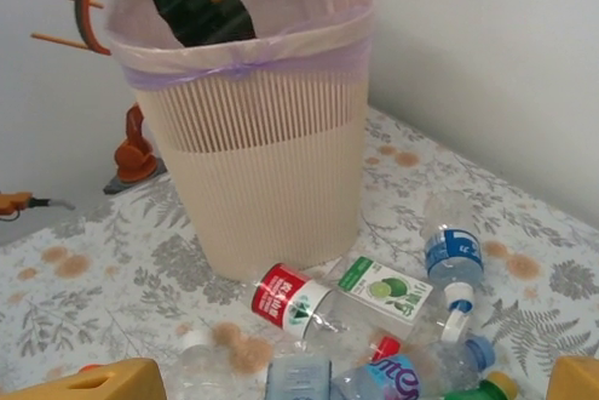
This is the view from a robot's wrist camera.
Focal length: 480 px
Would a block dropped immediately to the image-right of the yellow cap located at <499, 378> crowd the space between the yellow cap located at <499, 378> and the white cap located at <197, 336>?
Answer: no
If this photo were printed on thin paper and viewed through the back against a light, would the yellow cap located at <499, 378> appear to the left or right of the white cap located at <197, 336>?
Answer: left
